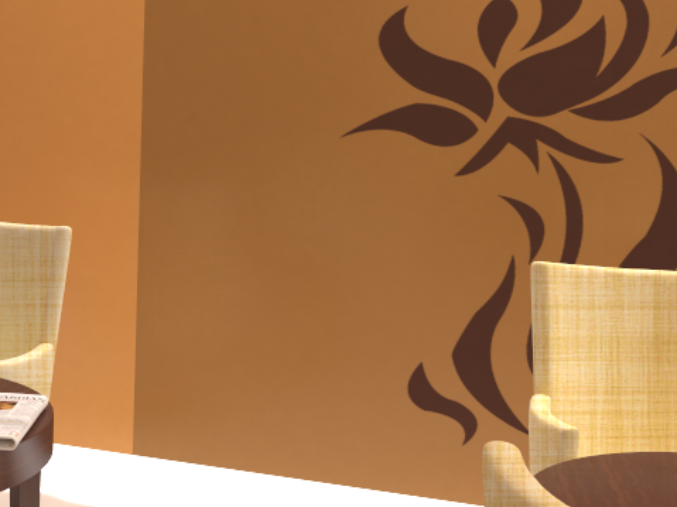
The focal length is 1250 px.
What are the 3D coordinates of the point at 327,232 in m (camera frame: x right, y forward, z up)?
(-0.04, 4.17, 0.07)

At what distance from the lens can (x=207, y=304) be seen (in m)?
4.30

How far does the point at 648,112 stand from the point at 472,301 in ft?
2.57

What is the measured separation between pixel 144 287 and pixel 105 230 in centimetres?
24

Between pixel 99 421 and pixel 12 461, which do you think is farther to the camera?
pixel 99 421

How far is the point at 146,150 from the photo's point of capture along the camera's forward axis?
427 centimetres

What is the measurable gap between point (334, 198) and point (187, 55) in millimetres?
695

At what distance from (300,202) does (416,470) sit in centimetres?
97

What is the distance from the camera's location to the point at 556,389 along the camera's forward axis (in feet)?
11.0

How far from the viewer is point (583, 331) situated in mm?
3452

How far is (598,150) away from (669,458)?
1.34 meters

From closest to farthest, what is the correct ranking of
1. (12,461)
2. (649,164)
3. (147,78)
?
(12,461), (649,164), (147,78)

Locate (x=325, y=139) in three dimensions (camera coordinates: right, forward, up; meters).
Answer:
(-0.04, 4.13, 0.37)

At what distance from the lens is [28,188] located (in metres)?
4.40

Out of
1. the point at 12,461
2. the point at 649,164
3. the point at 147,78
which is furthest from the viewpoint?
the point at 147,78

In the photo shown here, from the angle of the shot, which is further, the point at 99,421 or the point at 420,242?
the point at 99,421

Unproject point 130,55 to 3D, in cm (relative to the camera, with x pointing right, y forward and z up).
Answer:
(-71, 424, 68)

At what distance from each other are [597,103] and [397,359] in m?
1.02

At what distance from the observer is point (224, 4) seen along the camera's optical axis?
4.14 meters

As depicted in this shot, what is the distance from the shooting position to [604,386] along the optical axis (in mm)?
3491

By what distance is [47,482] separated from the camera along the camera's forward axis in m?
4.38

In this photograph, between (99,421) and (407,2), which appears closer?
(407,2)

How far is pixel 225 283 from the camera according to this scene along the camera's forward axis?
427cm
